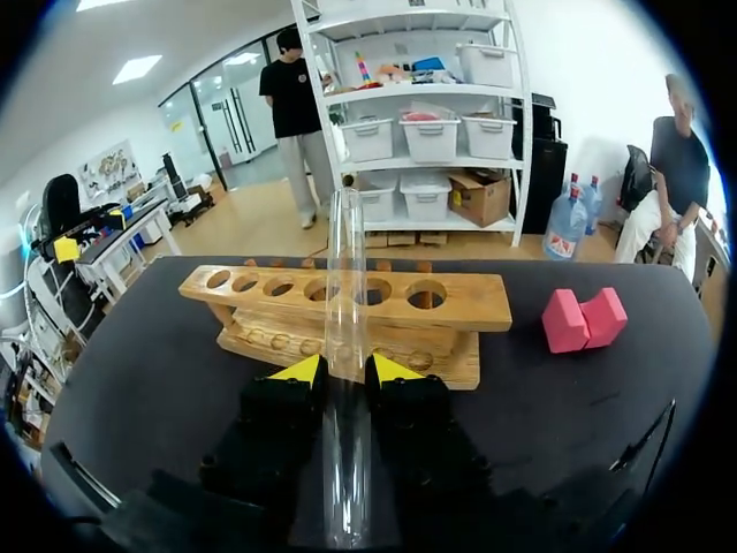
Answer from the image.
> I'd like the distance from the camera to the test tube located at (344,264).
0.11 meters
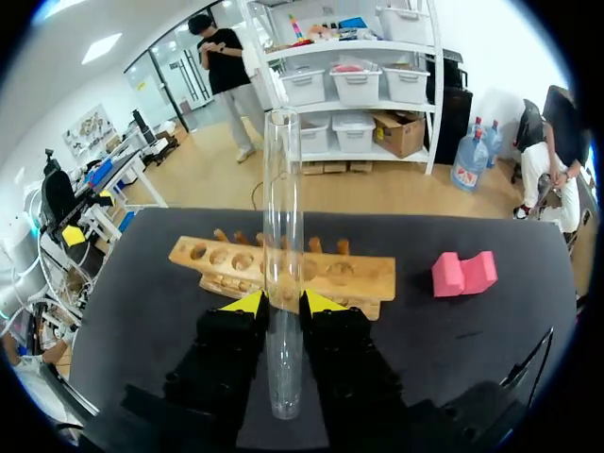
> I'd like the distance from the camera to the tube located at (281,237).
0.11 meters
